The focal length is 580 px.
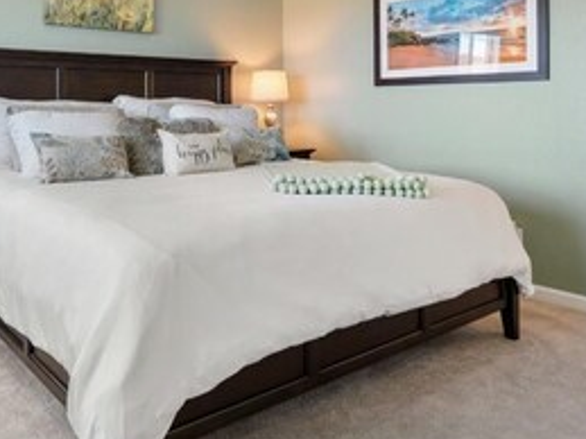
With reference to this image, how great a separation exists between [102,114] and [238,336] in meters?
1.91

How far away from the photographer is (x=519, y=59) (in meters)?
3.64

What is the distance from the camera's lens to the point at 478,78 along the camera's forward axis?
384 centimetres

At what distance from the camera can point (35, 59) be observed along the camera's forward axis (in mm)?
3415

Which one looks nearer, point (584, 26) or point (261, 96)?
point (584, 26)

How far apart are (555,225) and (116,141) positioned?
259 centimetres

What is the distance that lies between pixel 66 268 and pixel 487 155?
2.90 m

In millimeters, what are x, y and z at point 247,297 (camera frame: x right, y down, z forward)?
(-156, 230, 1861)

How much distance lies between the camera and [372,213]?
2332 millimetres

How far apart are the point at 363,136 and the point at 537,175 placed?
1.29 m

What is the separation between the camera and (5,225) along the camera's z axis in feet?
7.52

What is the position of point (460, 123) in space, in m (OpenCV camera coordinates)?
(1.08, -0.67, 3.98)

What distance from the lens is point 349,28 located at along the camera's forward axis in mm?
4478

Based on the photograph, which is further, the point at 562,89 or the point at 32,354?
the point at 562,89

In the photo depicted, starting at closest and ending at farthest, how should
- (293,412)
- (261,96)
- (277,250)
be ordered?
(277,250)
(293,412)
(261,96)

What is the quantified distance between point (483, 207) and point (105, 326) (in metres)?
1.87

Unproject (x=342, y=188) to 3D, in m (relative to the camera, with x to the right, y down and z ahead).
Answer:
(0.19, -0.15, 2.56)

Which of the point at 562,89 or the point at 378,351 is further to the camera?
the point at 562,89

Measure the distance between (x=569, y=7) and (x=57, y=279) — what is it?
314 centimetres

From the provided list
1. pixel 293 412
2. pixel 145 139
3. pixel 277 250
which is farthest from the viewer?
pixel 145 139

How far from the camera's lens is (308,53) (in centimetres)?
482

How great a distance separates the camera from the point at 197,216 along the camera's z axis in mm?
2015

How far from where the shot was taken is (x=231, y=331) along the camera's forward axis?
1809mm
